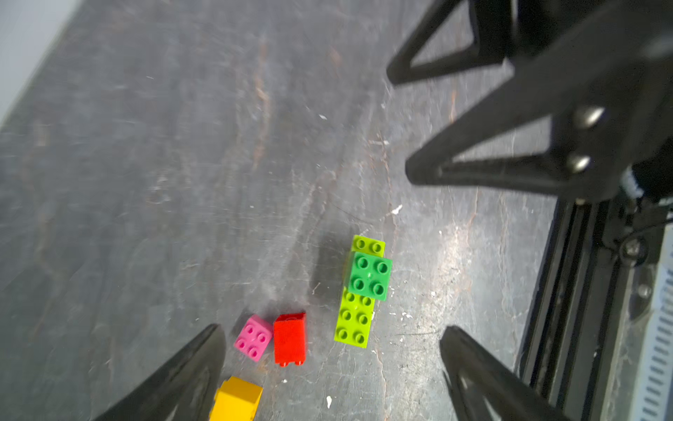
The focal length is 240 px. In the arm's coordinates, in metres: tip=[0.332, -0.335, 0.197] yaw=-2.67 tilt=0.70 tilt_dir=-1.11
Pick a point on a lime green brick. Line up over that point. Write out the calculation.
Lime green brick: pixel (356, 312)
Going straight down, the gripper lands at: (333, 295)
Error right in the image ≈ 0.022 m
Error up in the image ≈ -0.009 m
Image right, in the arm's axes = (cos(yaw), sin(yaw)) = (cos(-2.67), sin(-2.67)) = (-0.891, -0.454)
Image up, in the arm's axes = (-sin(yaw), cos(yaw)) = (0.454, -0.891)
Move = error right × image right + error up × image up = 0.022 × (-0.891, -0.454) + (-0.009) × (0.454, -0.891) = (-0.024, -0.002) m
New position = tip + move = (0.332, -0.335) + (-0.024, -0.002) = (0.308, -0.337) m
Length of the move = √((-0.024)² + (-0.002)²) = 0.024 m
Lined up before the move (within 0.02 m)? 0.024 ≥ 0.02, so no
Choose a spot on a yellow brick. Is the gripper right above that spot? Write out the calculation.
Yellow brick: pixel (237, 398)
Going straight down, the gripper lands at: (333, 295)
Error right in the image ≈ -0.097 m
Error up in the image ≈ -0.090 m
Image right, in the arm's axes = (cos(yaw), sin(yaw)) = (cos(-2.67), sin(-2.67)) = (-0.891, -0.454)
Image up, in the arm's axes = (-sin(yaw), cos(yaw)) = (0.454, -0.891)
Move = error right × image right + error up × image up = -0.097 × (-0.891, -0.454) + (-0.090) × (0.454, -0.891) = (0.046, 0.124) m
New position = tip + move = (0.332, -0.335) + (0.046, 0.124) = (0.378, -0.211) m
Length of the move = √(0.046² + 0.124²) = 0.132 m
Lined up (within 0.02 m)? 0.132 ≥ 0.02, so no
